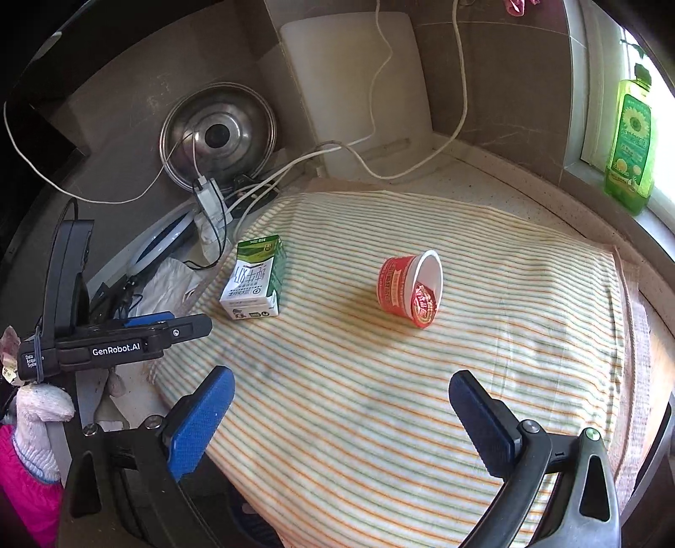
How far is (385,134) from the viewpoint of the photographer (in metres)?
0.50

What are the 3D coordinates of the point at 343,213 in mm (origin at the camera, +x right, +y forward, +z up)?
(7, 425, 135)

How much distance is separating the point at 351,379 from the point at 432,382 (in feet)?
0.26

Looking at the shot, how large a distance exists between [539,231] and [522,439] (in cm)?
37.3

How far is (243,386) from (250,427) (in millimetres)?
51

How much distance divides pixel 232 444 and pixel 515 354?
304mm

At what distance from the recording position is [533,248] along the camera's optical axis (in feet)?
0.93

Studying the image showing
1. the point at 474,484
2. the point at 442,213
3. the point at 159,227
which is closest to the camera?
the point at 474,484

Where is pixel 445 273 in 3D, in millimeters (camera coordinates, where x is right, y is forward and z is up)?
(131, 302, 24)

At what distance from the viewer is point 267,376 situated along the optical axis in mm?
275

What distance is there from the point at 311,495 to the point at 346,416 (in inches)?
3.29

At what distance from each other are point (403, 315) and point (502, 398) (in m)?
0.13

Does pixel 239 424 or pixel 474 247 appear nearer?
pixel 239 424

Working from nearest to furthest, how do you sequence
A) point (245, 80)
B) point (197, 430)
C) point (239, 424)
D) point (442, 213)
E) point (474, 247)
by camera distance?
point (197, 430)
point (239, 424)
point (474, 247)
point (442, 213)
point (245, 80)

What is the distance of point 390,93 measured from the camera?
0.43 metres

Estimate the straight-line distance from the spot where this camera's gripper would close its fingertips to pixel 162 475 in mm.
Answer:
99

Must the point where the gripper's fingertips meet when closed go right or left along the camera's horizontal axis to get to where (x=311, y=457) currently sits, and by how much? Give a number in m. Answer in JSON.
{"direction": "left", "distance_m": 0.026}

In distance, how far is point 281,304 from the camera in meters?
0.33

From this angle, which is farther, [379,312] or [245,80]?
[245,80]

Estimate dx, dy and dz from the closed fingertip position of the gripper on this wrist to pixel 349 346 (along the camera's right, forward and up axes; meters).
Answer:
(0.010, 0.146, -0.020)

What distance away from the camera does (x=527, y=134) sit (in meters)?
0.31

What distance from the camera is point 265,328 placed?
317 mm

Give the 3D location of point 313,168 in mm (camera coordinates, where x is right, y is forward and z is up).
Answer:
(-55, 513, 267)

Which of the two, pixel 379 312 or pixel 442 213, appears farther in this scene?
pixel 442 213

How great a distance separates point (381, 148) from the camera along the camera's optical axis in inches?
20.28

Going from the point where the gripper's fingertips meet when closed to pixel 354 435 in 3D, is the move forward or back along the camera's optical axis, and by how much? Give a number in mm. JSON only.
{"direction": "forward", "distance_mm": 78}

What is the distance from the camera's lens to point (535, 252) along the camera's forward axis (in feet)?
0.91
